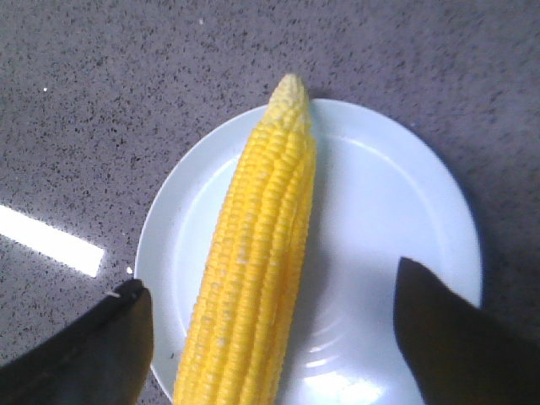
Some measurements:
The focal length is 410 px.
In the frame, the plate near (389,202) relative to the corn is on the right.
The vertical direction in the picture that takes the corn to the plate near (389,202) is up.
